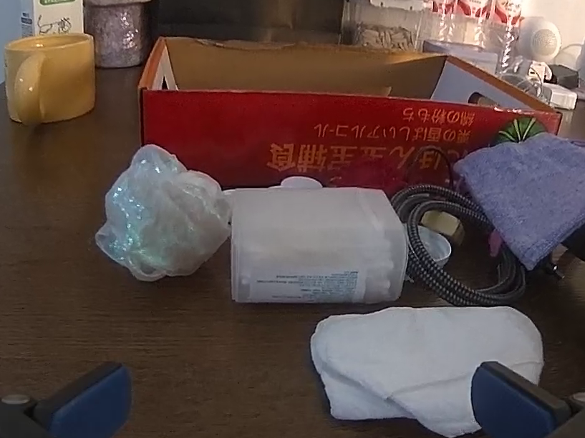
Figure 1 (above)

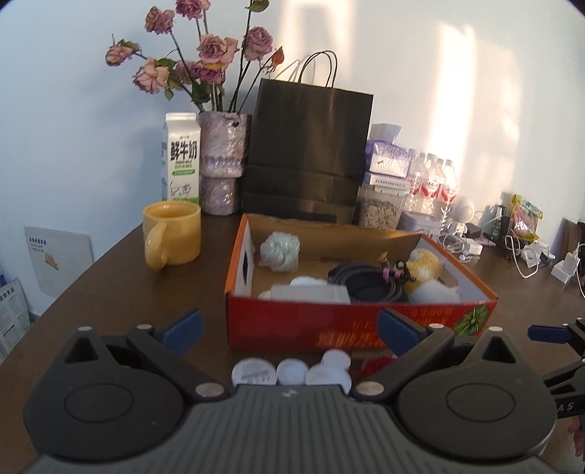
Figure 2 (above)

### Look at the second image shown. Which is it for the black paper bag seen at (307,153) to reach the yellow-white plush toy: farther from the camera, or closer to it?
closer

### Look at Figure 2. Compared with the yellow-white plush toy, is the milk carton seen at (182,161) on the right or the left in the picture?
left

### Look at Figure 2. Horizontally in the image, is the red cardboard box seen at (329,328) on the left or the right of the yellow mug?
right

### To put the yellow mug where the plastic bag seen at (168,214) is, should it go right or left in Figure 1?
right

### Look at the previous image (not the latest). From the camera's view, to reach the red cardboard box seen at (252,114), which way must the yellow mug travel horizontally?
right

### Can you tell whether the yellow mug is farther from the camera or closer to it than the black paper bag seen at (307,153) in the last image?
closer

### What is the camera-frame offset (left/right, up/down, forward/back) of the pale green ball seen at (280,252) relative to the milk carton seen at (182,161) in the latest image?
right 8.2 inches, down 7.2 inches, back 4.6 inches

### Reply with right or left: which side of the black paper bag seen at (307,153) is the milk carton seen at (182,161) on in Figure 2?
left

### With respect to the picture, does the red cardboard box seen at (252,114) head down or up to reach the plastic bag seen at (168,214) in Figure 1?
down

